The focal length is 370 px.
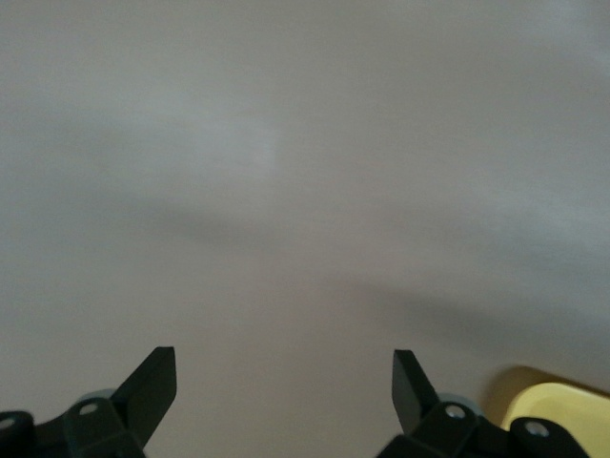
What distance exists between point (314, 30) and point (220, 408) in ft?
1.38

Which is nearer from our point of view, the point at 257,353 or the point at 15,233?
the point at 257,353

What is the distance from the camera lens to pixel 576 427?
14.57 inches

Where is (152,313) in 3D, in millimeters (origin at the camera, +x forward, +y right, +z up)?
(426, -180, -93)

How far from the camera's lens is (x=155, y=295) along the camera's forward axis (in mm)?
422

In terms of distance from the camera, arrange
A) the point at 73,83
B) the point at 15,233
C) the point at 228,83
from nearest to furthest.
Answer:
the point at 228,83 < the point at 73,83 < the point at 15,233

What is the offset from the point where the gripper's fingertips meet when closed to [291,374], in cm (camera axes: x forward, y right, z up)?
(24.4, -0.8, -9.4)

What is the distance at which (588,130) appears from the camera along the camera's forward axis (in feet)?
1.08

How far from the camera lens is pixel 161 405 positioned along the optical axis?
13.8 centimetres

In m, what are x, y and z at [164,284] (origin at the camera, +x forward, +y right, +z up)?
(0.418, -0.163, -0.059)

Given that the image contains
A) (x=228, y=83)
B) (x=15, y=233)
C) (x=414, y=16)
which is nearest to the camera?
(x=414, y=16)

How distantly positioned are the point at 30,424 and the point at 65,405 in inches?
17.85

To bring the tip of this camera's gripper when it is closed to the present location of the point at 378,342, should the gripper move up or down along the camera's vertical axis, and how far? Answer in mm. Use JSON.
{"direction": "down", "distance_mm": 52}

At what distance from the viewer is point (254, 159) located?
1.256ft

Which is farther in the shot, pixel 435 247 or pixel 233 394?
pixel 233 394

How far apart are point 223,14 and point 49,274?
359 mm

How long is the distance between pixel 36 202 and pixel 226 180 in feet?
0.78

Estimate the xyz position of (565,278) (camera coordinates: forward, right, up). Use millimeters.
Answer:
(350, 246, -43)

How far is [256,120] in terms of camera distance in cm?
37.7

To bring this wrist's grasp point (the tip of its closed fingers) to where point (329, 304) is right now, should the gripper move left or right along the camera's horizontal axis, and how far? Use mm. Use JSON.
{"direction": "right", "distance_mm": 33}

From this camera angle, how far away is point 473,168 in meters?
0.35

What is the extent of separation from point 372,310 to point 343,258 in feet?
0.20

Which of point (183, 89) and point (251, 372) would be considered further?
point (251, 372)

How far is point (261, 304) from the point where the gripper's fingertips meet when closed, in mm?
242

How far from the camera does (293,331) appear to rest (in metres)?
0.40

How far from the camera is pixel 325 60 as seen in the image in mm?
359

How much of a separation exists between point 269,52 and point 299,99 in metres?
0.06
